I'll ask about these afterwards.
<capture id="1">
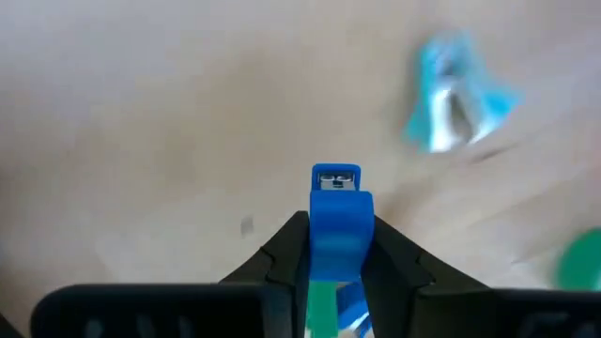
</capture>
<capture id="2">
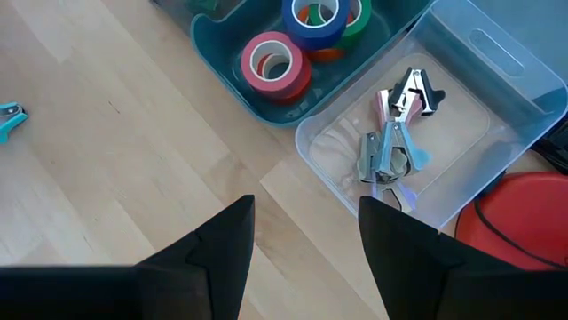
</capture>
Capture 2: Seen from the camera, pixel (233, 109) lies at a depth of 13.2 in.
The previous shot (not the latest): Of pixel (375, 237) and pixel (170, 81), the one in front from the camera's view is pixel (375, 237).
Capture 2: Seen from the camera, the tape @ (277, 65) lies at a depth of 13.0 in.
